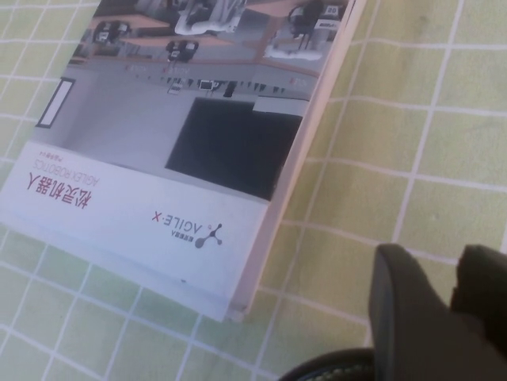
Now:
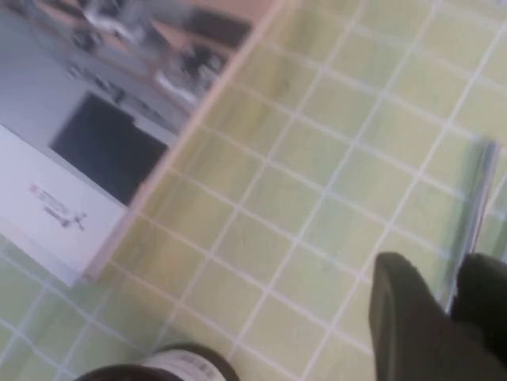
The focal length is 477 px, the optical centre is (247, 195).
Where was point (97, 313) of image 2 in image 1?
[261, 359]
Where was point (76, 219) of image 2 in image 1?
[210, 234]
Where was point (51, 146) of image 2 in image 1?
[167, 166]
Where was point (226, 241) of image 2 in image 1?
[409, 220]
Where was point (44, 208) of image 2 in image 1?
[172, 233]
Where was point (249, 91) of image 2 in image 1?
[379, 44]
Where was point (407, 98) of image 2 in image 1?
out of view
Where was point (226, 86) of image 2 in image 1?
[349, 49]
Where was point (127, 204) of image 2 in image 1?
[269, 197]
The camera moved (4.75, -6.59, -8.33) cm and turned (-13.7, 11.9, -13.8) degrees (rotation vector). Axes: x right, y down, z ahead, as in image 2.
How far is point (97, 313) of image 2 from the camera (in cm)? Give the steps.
In image 1: (261, 359)
Lens distortion: small
Corrected for the turn = (261, 359) rotated by (13.7, -11.9, 13.8) degrees = (138, 229)
Shift in y = 229 - 313 = -84 px
Pixels from centre = 229 - 195 = 34 px
Depth = (focal length * move down - pixels from centre * move ahead) / shift = (477 * (-6.59) - 34 * (-8.33)) / (-84) = (-3143.43 - (-283.22)) / (-84) = -2860.21 / (-84) = 34.1 cm
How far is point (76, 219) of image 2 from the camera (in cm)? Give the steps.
In image 1: (210, 234)
Lens distortion: small
Corrected for the turn = (210, 234) rotated by (13.7, -11.9, 13.8) degrees = (112, 96)
Shift in y = 96 - 219 = -123 px
Pixels from centre = 96 - 195 = -99 px
Depth = (focal length * move down - pixels from centre * move ahead) / shift = (477 * (-6.59) - (-99) * (-8.33)) / (-123) = (-3143.43 - 824.67) / (-123) = -3968.1 / (-123) = 32.3 cm
